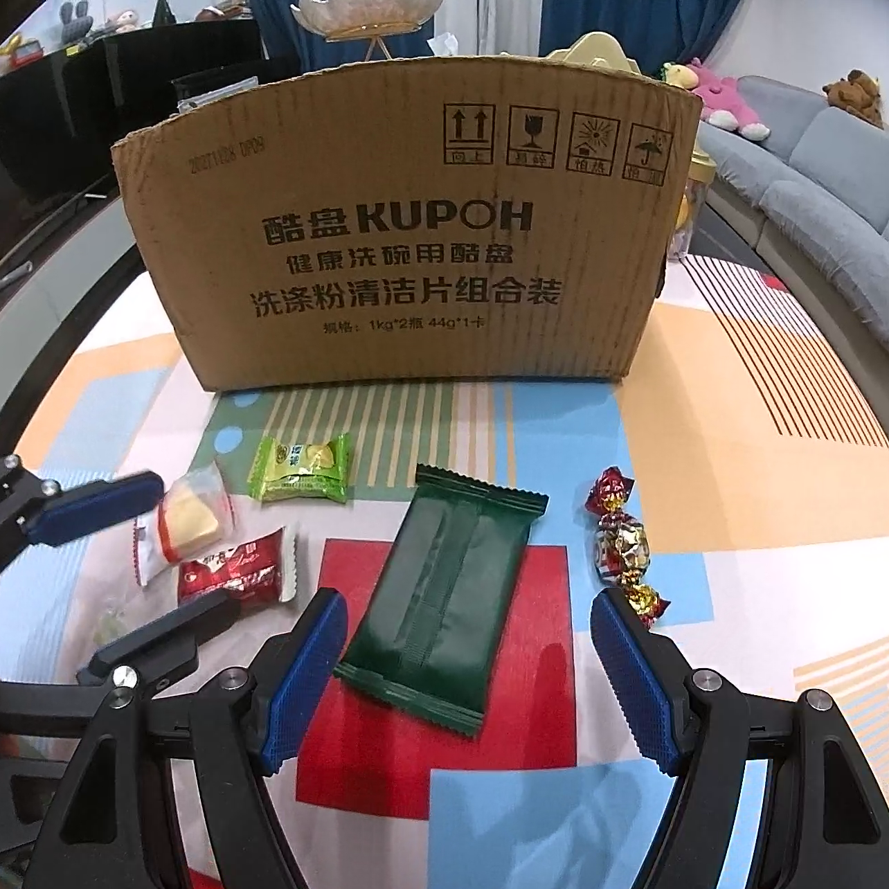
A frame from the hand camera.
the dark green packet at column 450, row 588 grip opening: 0.05 metres
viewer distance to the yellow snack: 0.16 metres
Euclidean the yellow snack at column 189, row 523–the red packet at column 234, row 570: 0.04 metres
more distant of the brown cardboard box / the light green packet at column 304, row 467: The light green packet
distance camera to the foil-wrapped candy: 0.15 metres
